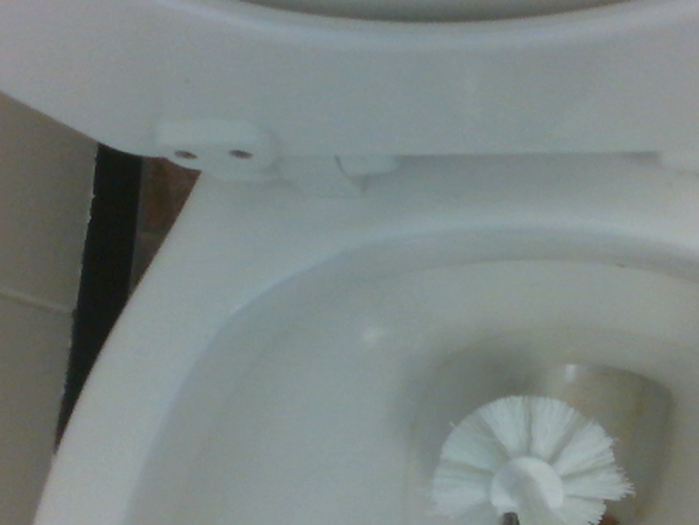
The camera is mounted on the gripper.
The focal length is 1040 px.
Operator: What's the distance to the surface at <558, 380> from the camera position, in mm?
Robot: 579 millimetres
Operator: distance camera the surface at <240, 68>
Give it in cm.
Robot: 29.4 centimetres
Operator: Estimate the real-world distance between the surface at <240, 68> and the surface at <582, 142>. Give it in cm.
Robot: 10.2 centimetres
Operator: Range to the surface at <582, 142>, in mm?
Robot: 310 millimetres
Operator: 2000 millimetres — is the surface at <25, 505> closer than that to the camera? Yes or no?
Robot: yes
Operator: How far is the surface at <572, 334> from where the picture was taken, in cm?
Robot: 51.8 centimetres
